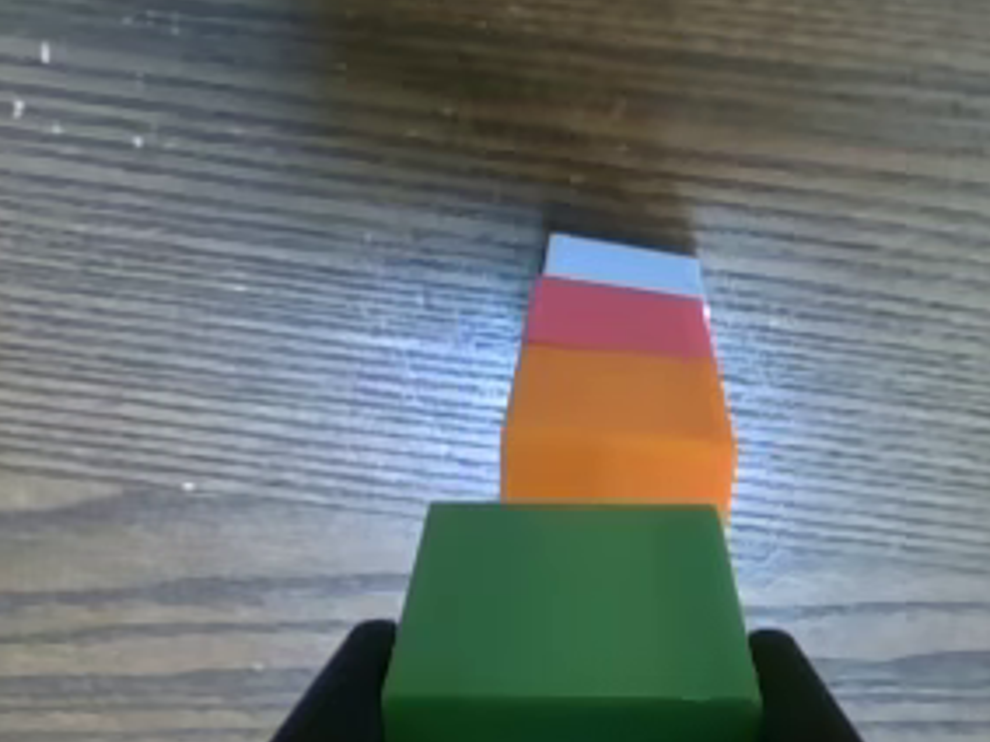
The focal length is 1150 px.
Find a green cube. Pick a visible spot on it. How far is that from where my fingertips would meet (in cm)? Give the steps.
Where the fingertips would meet: at (568, 693), depth ~ 9.9 cm
Green cube: at (575, 712), depth ~ 7.7 cm
Forward = object depth - fingertip depth = 7.7 - 9.9 = -2.2 cm
Right of the fingertips ~ 0.0 cm
Down from the fingertips ~ -0.6 cm
Total distance = sqrt(forward**2 + right**2 + down**2) = sqrt((-2.2)**2 + 0.0**2 + (-0.6)**2) = 2.3 cm
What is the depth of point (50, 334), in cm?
20.5
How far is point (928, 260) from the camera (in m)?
0.196
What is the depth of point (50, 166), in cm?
19.5
